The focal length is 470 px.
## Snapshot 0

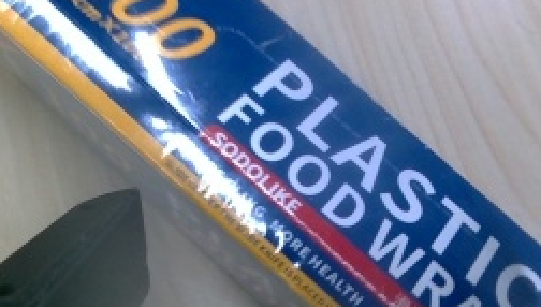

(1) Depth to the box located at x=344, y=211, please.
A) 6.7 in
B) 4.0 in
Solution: B)
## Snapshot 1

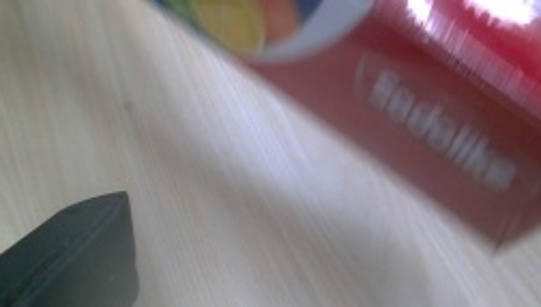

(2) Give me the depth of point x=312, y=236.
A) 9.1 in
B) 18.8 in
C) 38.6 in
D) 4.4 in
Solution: A)
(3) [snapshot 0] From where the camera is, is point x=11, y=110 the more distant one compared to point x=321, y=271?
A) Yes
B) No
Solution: A)
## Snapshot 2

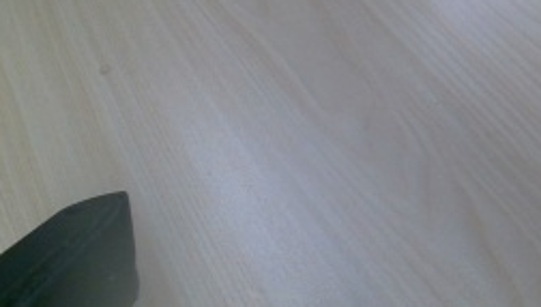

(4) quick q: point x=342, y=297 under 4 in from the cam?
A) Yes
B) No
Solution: B)
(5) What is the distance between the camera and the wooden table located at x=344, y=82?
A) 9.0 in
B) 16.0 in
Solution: A)
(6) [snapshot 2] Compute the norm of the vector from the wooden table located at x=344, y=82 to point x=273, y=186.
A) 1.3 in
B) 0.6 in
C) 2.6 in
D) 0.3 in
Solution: C)
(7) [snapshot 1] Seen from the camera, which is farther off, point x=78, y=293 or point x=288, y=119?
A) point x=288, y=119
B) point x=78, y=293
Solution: A)
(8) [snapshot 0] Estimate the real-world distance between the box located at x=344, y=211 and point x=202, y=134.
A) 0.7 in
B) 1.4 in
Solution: B)
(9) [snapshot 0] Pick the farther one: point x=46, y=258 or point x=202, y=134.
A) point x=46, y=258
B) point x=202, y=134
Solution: B)
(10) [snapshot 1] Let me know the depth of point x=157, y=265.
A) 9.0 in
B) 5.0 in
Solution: A)
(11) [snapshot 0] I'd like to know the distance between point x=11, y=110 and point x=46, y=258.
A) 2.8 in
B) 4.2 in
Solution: B)
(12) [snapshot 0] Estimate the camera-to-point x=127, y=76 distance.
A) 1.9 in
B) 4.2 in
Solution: B)
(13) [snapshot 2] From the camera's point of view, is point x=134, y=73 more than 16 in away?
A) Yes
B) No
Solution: B)
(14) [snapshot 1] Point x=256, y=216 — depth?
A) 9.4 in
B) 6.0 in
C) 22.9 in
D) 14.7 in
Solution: A)
